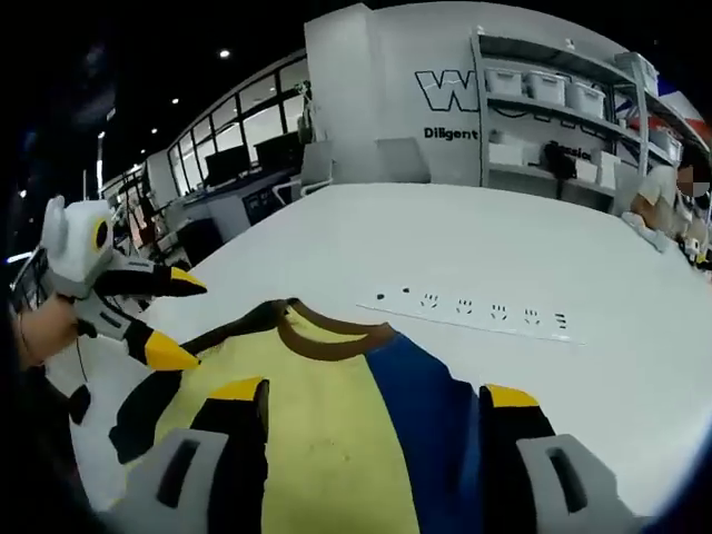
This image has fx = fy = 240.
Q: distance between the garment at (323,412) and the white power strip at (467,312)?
18.3 cm
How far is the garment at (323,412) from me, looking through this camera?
16.9 cm
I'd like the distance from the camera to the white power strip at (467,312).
24.7 cm
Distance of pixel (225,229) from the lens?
188.0 cm
